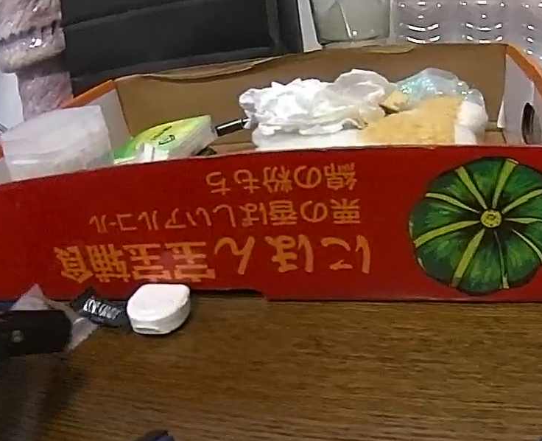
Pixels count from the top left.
Operator: What is the depth value of point 498,216?
Robot: Roughly 19.6 cm.
Operator: What distance separates point 41,38 from point 311,188?
Robot: I get 56.7 cm.
Operator: Can you tell if point 41,38 is closer to the camera than point 365,301?
Robot: no
